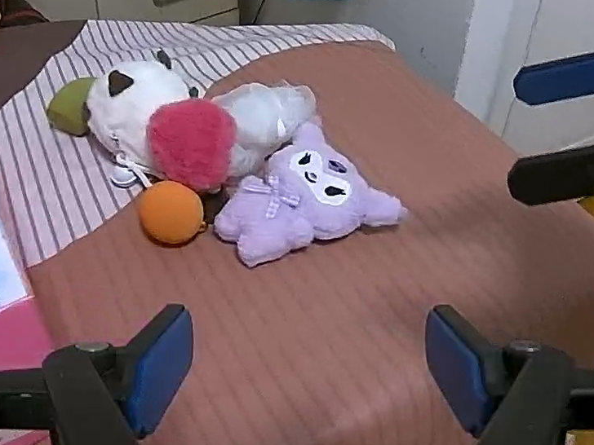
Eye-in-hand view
Q: Quick one: tapping the purple plush to move it farther from the orange ball. left or right side, as seen in the image? Return JSON.
A: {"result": "left"}
Q: Which way should a wrist camera swing, left or right, to re-center its view from the purple plush to the orange ball? Return JSON.
A: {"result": "left"}
